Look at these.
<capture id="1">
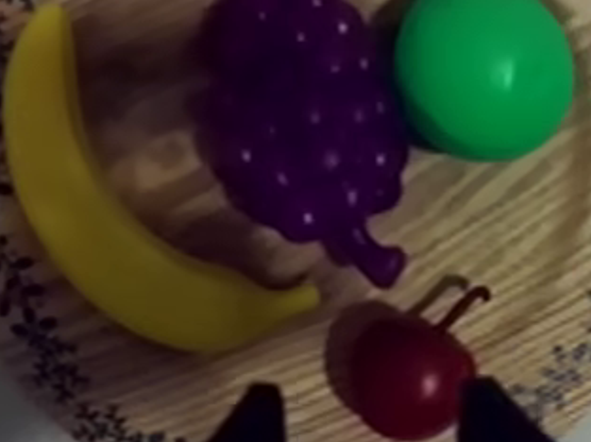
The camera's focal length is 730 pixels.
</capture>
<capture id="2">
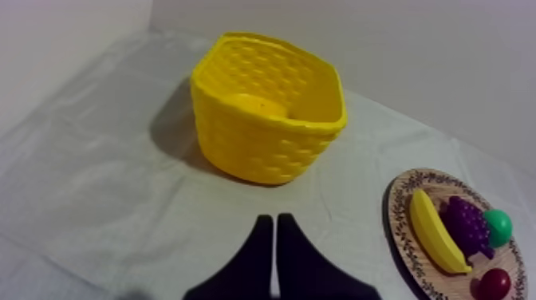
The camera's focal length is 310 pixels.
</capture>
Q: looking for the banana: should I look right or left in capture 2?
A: right
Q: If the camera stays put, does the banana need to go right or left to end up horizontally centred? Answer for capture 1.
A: right
